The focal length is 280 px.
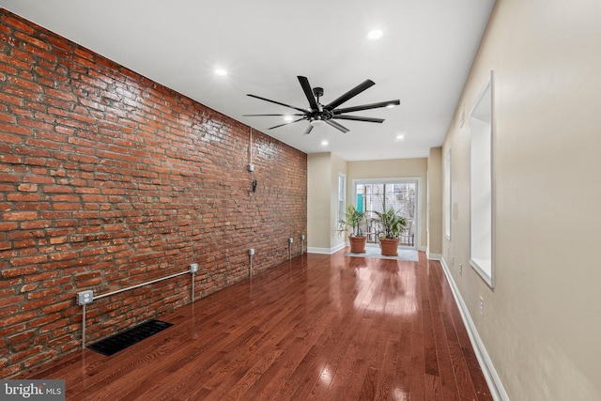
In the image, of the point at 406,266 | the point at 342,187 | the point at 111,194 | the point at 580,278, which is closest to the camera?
the point at 580,278

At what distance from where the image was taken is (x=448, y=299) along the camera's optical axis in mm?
3816

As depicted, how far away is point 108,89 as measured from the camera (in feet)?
8.96

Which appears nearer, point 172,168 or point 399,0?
point 399,0

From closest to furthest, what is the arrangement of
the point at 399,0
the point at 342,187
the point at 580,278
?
the point at 580,278, the point at 399,0, the point at 342,187

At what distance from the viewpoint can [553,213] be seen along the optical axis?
1.20 m

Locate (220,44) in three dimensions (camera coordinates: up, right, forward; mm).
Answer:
(1383, -712, 2500)

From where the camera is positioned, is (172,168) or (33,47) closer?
(33,47)

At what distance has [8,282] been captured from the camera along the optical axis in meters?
2.04

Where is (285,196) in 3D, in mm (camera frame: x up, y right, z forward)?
(84, -326, 6309)

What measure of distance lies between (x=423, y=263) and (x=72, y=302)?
5972mm

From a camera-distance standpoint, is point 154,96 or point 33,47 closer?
point 33,47

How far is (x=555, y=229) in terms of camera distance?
3.86ft

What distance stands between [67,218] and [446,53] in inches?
144

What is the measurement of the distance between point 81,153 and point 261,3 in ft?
6.56

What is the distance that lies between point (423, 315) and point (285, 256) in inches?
137

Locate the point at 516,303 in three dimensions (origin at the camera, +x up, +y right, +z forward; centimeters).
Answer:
(-58, 122, 159)

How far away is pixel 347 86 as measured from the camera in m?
3.29

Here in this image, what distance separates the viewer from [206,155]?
3.96 meters

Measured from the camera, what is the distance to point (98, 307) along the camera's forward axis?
262 cm

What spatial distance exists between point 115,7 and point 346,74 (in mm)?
2053

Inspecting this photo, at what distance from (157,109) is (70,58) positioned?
35.5 inches

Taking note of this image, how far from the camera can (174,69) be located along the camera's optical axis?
2953 millimetres
